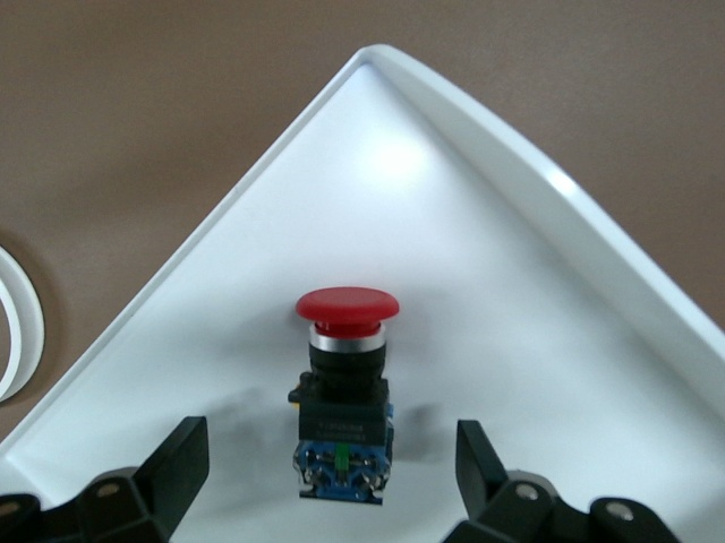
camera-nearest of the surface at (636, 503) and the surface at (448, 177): surface at (636, 503)
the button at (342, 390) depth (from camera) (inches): 6.9
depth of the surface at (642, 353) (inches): 7.9
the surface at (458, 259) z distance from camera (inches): 7.6
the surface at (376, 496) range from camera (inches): 7.2
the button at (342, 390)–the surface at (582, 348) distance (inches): 4.4
